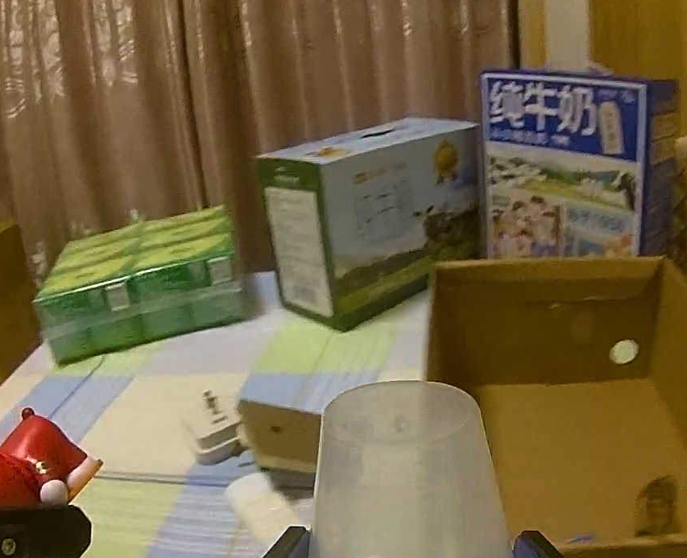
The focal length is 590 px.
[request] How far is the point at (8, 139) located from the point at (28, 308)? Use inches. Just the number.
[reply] 29.6
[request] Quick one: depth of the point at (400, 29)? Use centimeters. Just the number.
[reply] 147.5
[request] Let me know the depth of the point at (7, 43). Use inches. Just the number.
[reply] 65.1
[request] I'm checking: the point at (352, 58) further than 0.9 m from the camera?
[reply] yes
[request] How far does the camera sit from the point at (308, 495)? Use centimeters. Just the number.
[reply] 45.8
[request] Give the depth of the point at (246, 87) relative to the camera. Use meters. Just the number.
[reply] 1.605
